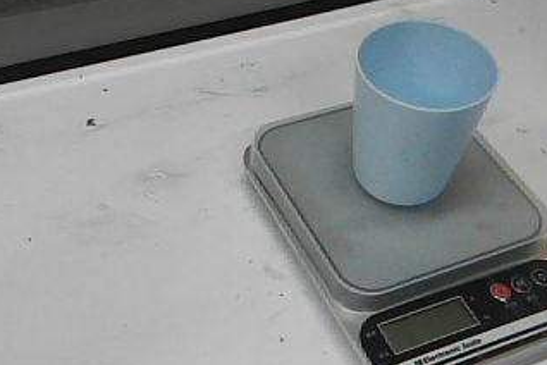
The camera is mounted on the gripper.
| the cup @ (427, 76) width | 2.5 in. |
